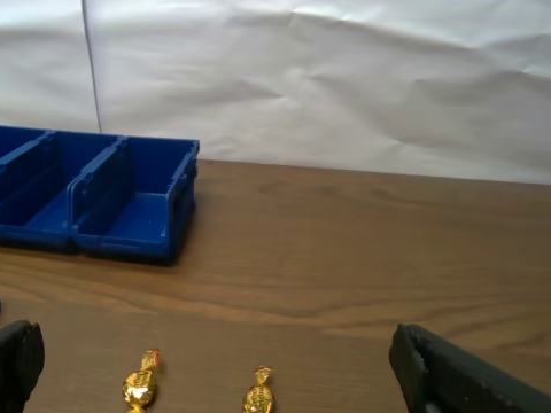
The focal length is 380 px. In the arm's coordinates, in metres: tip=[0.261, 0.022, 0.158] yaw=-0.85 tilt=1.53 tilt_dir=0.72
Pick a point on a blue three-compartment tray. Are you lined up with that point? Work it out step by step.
Blue three-compartment tray: pixel (91, 191)
Spot straight below the gripper: below the picture
Gap right in the picture: about -0.137 m
Gap up in the picture: about 0.273 m
Picture right, in the arm's axes = (cos(yaw), sin(yaw)) = (cos(-0.85), sin(-0.85)) = (0.660, -0.751)
Picture up, in the arm's axes = (-sin(yaw), cos(yaw)) = (0.751, 0.660)
Move = gap right * picture right + gap up * picture up = -0.137 * (0.660, -0.751) + 0.273 * (0.751, 0.660) = (0.115, 0.283) m
New position = tip + move = (0.261, 0.022) + (0.115, 0.283) = (0.376, 0.305) m
Distance to move = sqrt(0.115^2 + 0.283^2) = 0.305 m
Lined up (within 0.02 m)? 0.305 >= 0.02, so no
